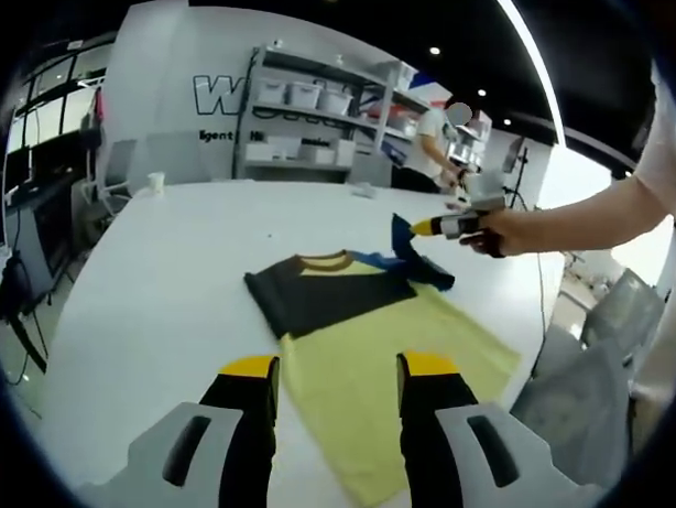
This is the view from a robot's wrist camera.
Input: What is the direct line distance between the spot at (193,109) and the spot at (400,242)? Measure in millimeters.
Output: Approximately 2579 mm.
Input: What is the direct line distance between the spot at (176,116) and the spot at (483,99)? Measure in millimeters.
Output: Approximately 5473 mm.
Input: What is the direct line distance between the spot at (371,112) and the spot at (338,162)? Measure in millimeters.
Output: Approximately 928 mm.
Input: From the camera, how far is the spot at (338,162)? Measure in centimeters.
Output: Approximately 244.5 cm.
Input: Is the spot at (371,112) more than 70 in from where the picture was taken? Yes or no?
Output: Yes.
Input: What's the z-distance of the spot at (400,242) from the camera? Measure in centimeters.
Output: Approximately 44.1 cm.
